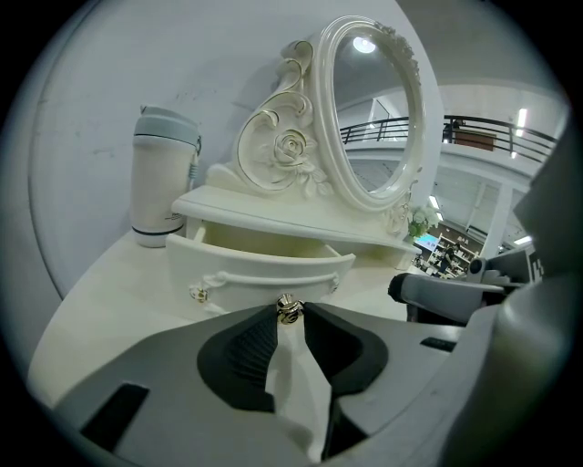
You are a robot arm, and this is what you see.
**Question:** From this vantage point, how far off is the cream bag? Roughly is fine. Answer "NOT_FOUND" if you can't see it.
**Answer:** NOT_FOUND

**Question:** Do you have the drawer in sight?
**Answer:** Yes

